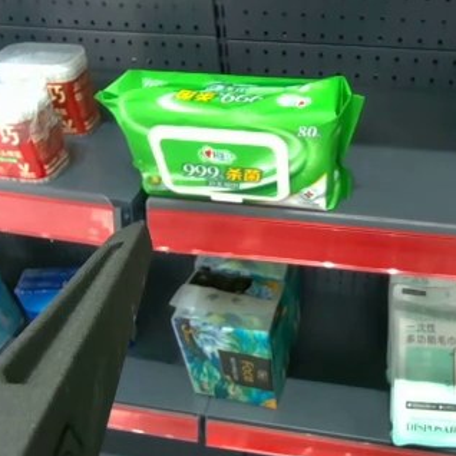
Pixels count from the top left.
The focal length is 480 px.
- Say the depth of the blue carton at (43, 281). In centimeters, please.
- 69.9 cm
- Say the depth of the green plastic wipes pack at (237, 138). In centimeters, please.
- 36.4 cm
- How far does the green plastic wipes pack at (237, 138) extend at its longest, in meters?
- 0.181 m
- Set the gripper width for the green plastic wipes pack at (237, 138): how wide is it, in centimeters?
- 10.4 cm
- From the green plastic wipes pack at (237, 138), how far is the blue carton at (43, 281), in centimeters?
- 48.7 cm
